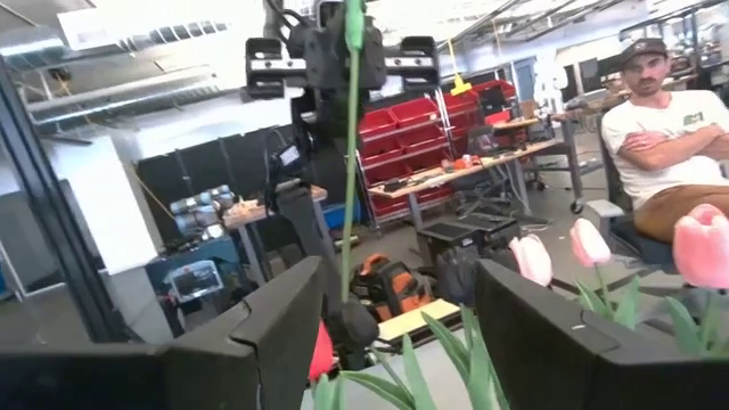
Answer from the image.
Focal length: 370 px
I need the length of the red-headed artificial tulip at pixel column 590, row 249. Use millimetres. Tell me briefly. close to 45 millimetres
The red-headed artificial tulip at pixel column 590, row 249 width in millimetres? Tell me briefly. That'd be about 31 millimetres.
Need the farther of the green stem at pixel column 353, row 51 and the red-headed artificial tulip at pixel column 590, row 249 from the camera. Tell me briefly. The red-headed artificial tulip, it's more distant.
